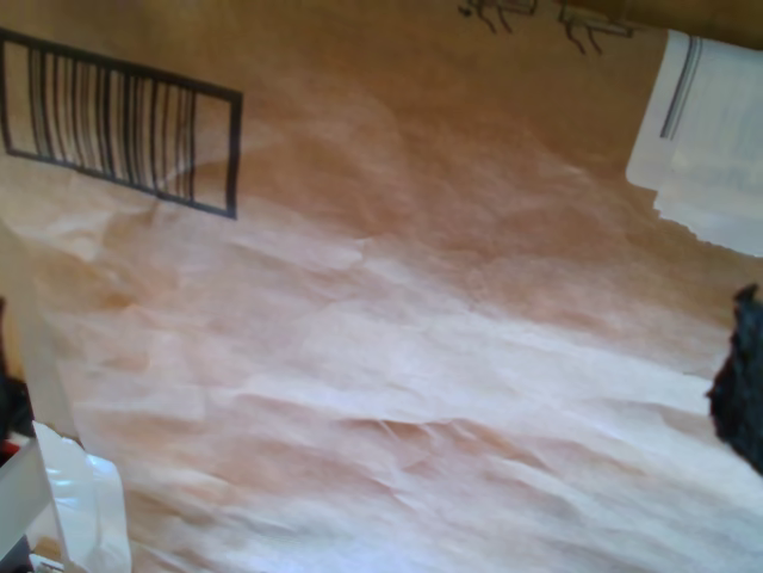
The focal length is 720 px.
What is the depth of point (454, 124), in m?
0.185
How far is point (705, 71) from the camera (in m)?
0.163
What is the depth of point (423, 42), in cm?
17.8
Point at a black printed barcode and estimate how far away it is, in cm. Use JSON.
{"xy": [121, 119], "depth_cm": 21.2}
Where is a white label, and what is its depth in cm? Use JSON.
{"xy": [709, 143], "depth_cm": 17.0}
